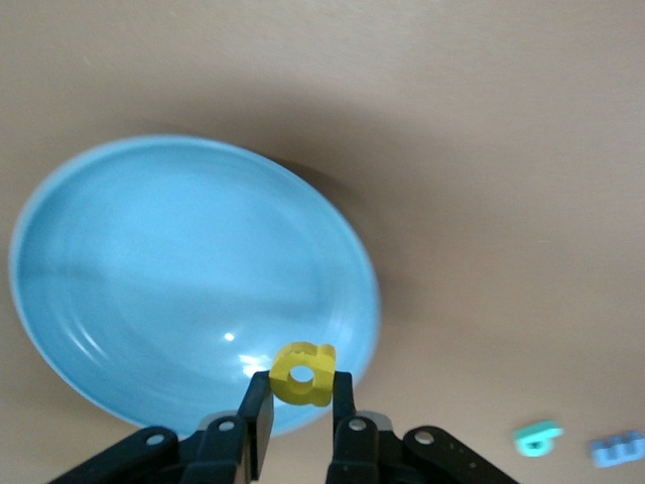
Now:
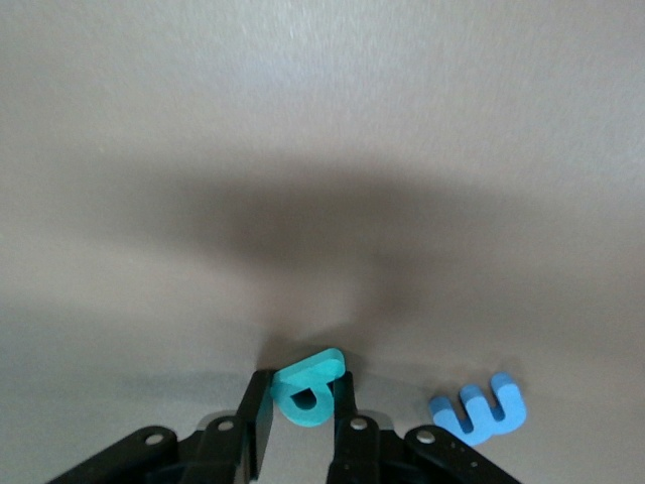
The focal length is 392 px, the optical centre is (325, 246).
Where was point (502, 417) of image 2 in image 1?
[632, 453]
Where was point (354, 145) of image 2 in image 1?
[593, 334]
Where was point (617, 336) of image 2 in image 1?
out of view
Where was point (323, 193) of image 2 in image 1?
[571, 352]
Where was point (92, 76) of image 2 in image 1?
[481, 305]
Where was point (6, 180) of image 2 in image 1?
[421, 344]
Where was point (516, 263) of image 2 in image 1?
out of view
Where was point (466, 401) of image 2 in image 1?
[615, 445]
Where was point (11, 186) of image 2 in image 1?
[423, 346]
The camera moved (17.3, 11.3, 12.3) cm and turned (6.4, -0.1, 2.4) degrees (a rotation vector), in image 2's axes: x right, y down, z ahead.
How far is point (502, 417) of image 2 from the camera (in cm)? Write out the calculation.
Match in image 1: (632, 453)
Lens distortion: small
Corrected for the turn = (632, 453) rotated by (-6.4, 0.1, -2.4) degrees = (664, 499)
Shift in x = 664 - 502 = 162 px
Pixels from centre = 664 - 325 = 339 px
Depth = (focal length * move right - pixels from centre * move ahead) / shift = (392 * 17.3 - 339 * 12.3) / 162 = (6781.6 - 4169.7) / 162 = 2611.9 / 162 = 16.1 cm
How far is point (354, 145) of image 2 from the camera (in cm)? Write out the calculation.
Match in image 1: (593, 334)
Lens distortion: small
Corrected for the turn = (593, 334) rotated by (-6.4, 0.1, -2.4) degrees = (607, 370)
Shift in x = 607 - 354 = 253 px
Pixels from centre = 607 - 325 = 282 px
Depth = (focal length * move right - pixels from centre * move ahead) / shift = (392 * 17.3 - 282 * 12.3) / 253 = (6781.6 - 3468.6) / 253 = 3313 / 253 = 13.1 cm
